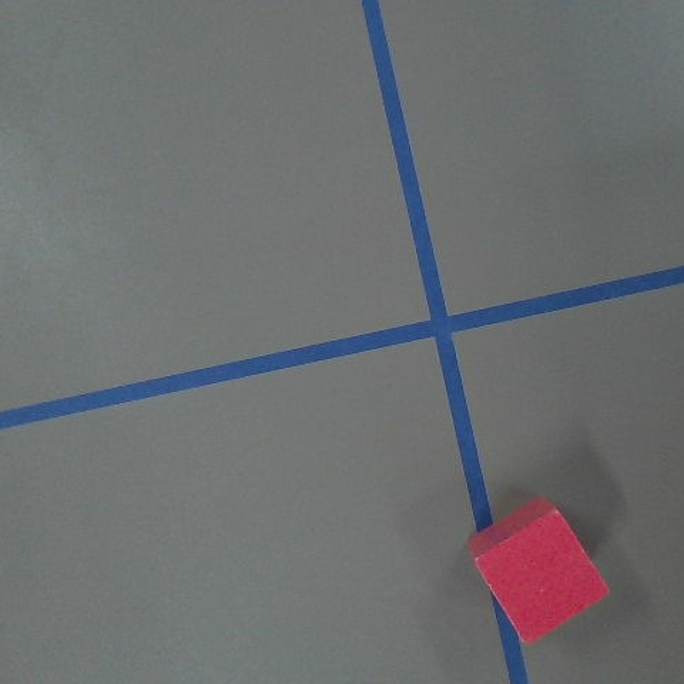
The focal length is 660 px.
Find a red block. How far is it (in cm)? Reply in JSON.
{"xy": [532, 562], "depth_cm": 34.2}
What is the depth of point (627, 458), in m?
0.39
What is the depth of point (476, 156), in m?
0.40
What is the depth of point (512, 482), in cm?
38.8
